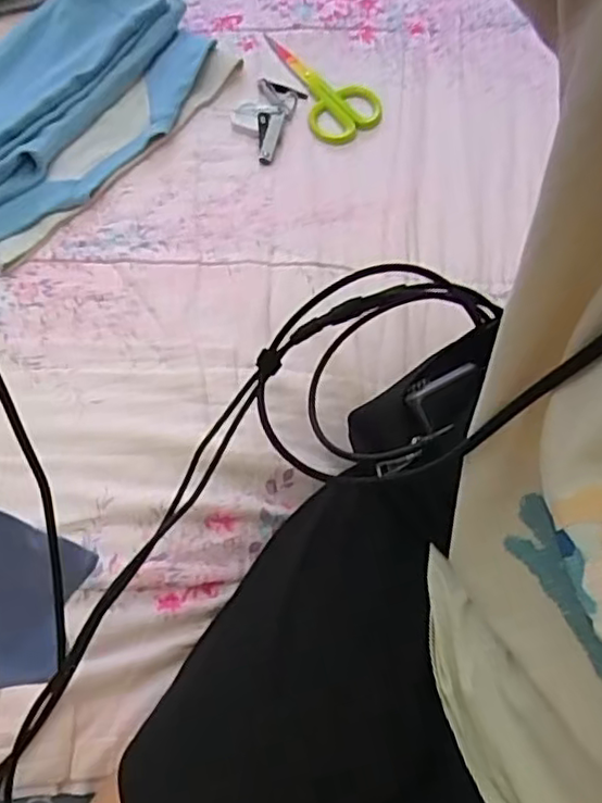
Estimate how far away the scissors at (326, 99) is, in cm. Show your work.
Edges: (265, 42), (382, 105)
Actual span across the view ~ 13.6 cm
Span in the image = sqrt((382 - 265)**2 + (105 - 42)**2) = 133 px
Focal length ~ 690 px
Distance from the camera = focal length * actual span / span in the image = 690 * 13.6 / 133 = 70.6 cm
